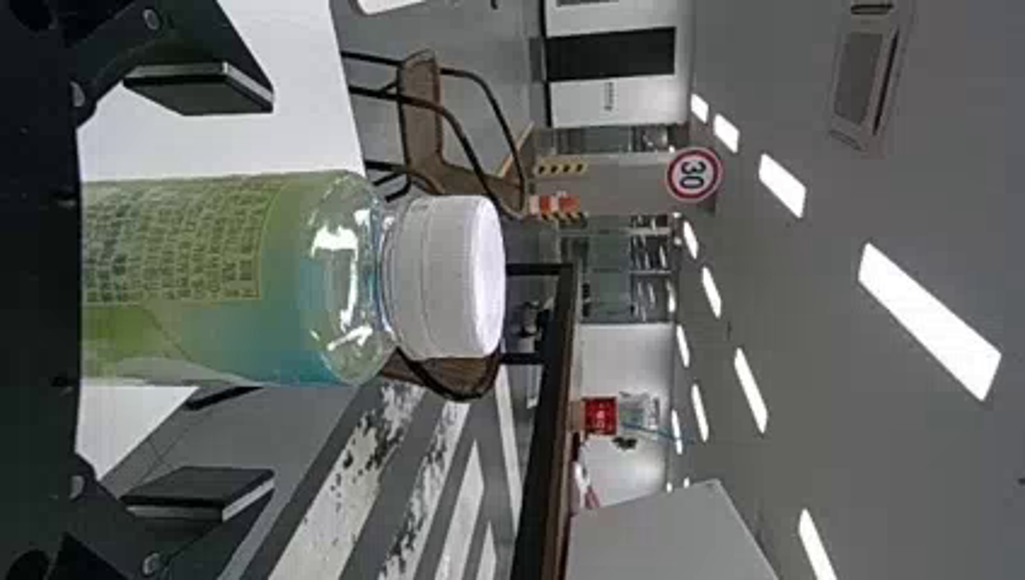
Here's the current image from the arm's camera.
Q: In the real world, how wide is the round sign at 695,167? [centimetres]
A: Approx. 45.9 cm
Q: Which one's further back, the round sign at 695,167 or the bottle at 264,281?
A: The round sign
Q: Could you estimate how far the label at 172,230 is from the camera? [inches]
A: Approx. 4.5 in
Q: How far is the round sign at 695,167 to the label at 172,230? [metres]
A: Approx. 4.717 m
